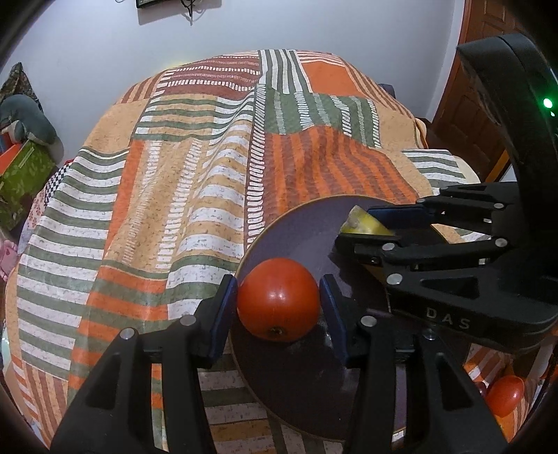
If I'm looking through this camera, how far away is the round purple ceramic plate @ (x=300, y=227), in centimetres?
16.7 cm
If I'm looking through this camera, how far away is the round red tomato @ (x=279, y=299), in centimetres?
9.7 cm
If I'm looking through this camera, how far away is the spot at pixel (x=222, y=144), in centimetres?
21.3 cm
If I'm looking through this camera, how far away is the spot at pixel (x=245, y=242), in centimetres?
17.3 cm
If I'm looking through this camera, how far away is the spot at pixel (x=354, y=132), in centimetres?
28.4 cm
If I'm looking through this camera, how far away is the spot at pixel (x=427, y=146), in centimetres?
37.9 cm
